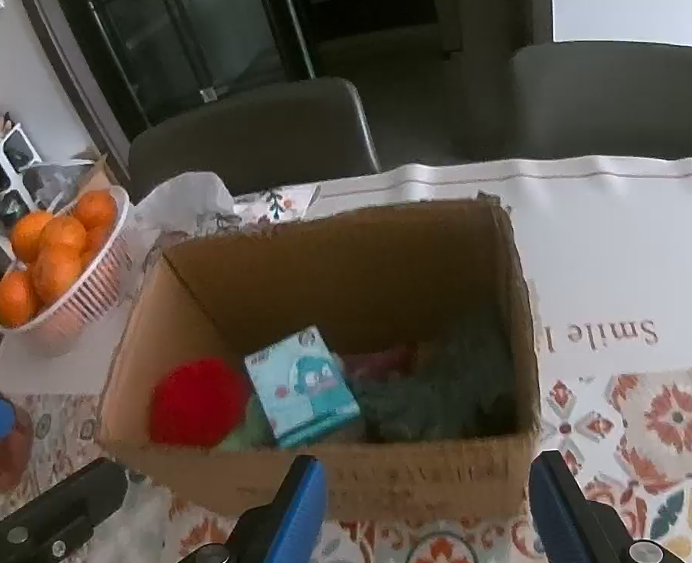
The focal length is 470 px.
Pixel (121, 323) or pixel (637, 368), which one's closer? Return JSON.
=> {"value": "pixel (637, 368)"}
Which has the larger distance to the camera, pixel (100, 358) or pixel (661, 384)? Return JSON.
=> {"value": "pixel (100, 358)"}
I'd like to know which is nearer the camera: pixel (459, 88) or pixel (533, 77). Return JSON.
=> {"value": "pixel (533, 77)"}
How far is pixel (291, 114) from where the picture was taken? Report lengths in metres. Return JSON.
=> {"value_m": 0.565}
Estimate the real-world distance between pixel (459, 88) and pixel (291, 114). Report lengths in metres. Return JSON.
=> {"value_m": 1.137}
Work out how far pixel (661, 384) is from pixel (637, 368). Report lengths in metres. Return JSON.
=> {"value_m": 0.024}
